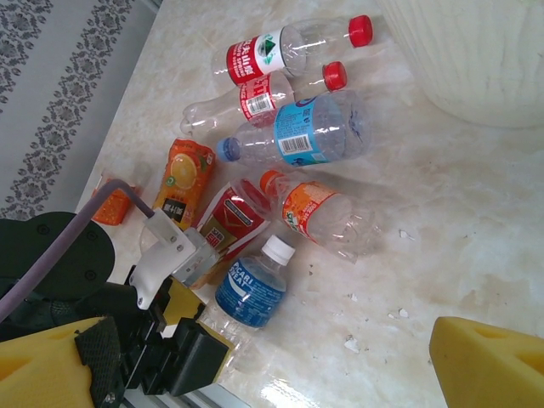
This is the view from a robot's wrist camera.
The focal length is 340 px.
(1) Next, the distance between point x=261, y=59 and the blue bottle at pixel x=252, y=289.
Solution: 28.6 centimeters
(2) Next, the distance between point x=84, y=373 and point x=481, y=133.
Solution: 34.7 centimeters
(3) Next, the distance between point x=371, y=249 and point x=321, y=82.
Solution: 22.3 centimeters
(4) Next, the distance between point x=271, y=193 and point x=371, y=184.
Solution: 11.1 centimeters
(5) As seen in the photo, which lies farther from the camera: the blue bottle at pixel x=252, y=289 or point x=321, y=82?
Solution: point x=321, y=82
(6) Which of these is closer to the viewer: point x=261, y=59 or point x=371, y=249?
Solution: point x=371, y=249
